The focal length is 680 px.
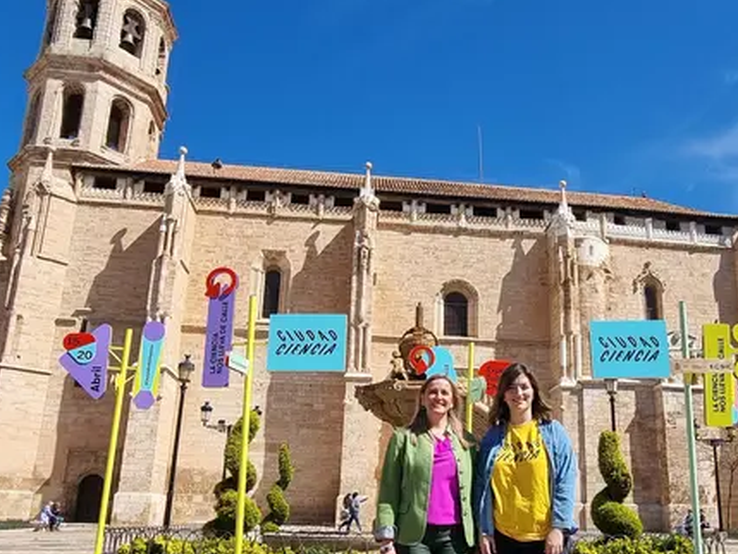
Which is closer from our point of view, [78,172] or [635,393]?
[635,393]

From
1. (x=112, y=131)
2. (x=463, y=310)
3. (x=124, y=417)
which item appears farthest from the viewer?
(x=112, y=131)

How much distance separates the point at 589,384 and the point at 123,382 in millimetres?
18603

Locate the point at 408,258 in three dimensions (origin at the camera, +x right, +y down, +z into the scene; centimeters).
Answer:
(174, -68, 2715)

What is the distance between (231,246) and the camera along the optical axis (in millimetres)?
27330

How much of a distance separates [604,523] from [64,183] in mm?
24257

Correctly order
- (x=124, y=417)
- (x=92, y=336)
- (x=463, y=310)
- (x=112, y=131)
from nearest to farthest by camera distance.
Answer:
(x=92, y=336)
(x=124, y=417)
(x=463, y=310)
(x=112, y=131)

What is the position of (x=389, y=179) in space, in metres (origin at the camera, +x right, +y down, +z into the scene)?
(1.14, -4.38, 31.24)

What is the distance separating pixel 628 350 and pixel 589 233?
18552 mm

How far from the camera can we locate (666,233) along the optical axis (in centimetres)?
2766

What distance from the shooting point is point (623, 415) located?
2358cm

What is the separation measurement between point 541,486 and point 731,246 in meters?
28.3

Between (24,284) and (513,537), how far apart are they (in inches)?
993

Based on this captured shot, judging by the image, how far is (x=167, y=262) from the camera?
2446cm

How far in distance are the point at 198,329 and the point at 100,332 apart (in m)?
17.3

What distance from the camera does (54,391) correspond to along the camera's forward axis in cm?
2490

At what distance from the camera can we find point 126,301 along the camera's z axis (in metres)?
26.4

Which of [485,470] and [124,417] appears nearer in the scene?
[485,470]

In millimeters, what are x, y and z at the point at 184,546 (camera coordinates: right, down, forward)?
(-2425, 3656, 9296)

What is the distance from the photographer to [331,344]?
8.57m

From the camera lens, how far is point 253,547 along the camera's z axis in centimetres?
923

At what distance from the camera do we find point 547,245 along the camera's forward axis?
86.6ft
